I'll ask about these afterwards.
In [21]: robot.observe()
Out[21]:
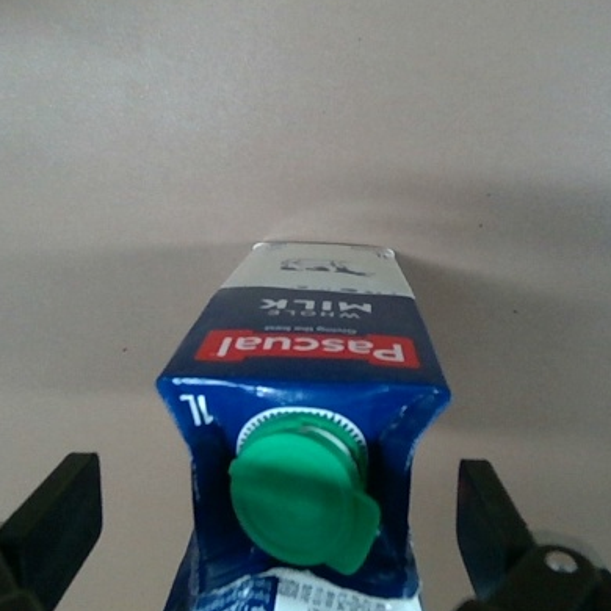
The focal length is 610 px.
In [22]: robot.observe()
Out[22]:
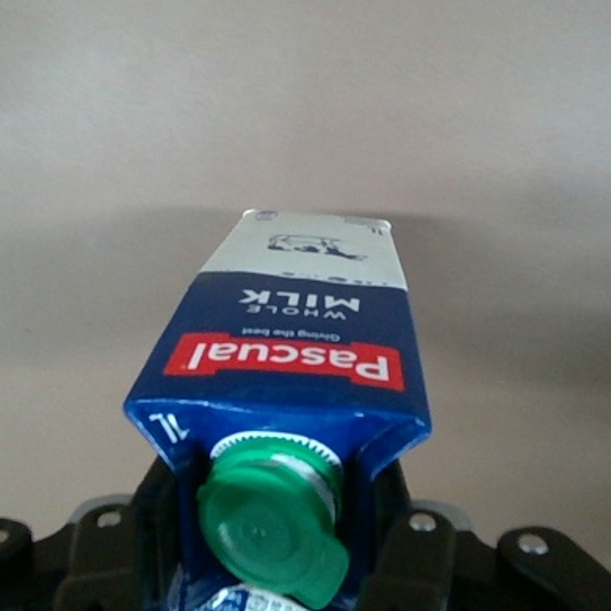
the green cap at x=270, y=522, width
I'd put it at 1.2 inches.
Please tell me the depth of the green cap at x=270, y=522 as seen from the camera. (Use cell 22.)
I'd say 4.8 inches.
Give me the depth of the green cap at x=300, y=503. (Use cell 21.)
Maybe 5.1 inches.
